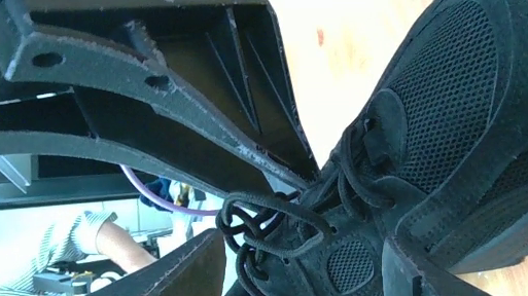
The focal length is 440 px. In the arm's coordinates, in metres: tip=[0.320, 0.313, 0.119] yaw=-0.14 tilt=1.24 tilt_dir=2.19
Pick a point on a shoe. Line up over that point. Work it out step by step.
Shoe: pixel (498, 135)
Spot straight below the gripper: (525, 212)
Offset right in the picture ≈ 0.039 m, ignoring height (the point only appears left of the landing spot because of the viewpoint)
Offset up in the picture ≈ 0.034 m
Picture right, in the arm's axes = (cos(yaw), sin(yaw)) = (cos(-0.14), sin(-0.14)) = (0.990, -0.140)
Picture up, in the arm's axes = (-sin(yaw), cos(yaw)) = (0.140, 0.990)
Move = offset right · picture right + offset up · picture up = 0.039 · (0.990, -0.140) + 0.034 · (0.140, 0.990) = (0.043, 0.028) m
New position = tip + move = (0.320, 0.313) + (0.043, 0.028) = (0.363, 0.341) m
Distance to move = √(0.043² + 0.028²) = 0.051 m
Already lined up (within 0.02 m)? 0.051 ≥ 0.02, so no
